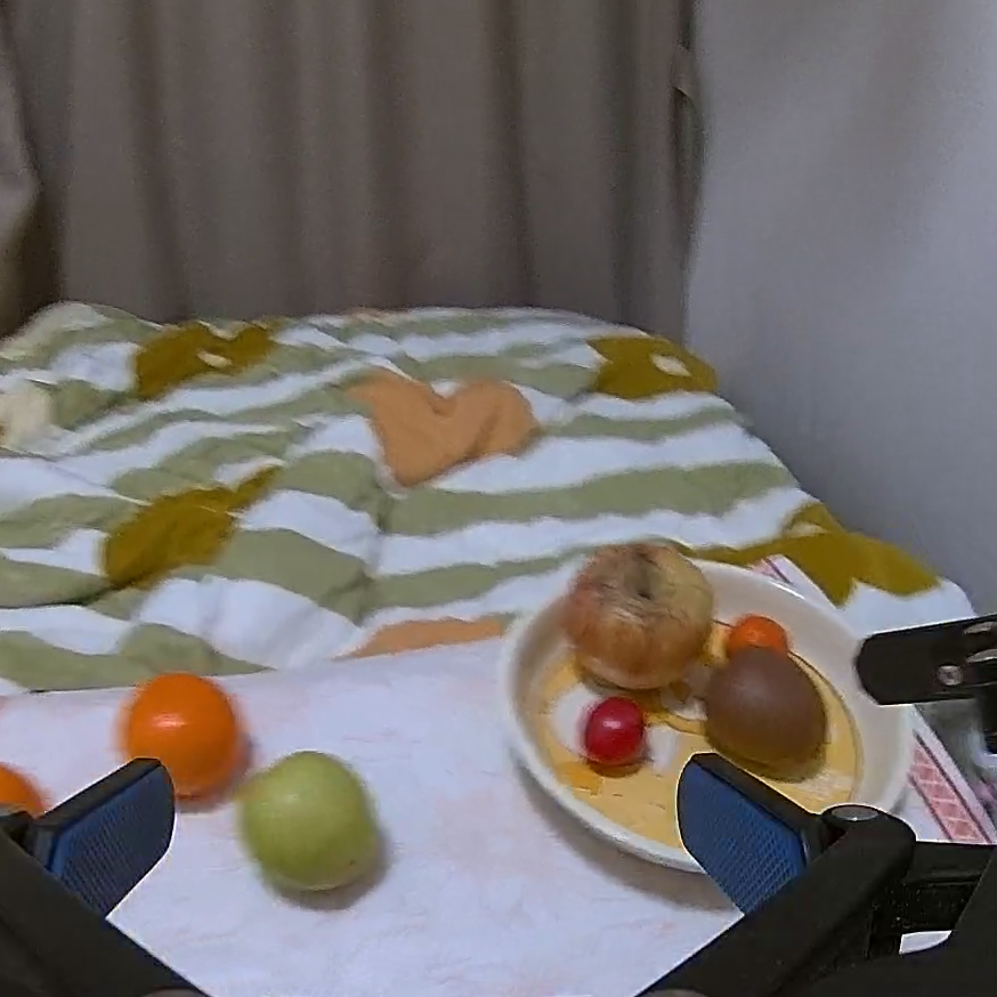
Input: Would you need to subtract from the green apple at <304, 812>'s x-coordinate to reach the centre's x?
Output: no
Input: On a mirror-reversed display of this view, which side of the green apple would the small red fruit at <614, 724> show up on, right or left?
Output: left
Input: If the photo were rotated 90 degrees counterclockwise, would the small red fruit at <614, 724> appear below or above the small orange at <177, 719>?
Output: above
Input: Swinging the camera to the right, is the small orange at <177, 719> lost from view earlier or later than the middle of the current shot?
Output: earlier
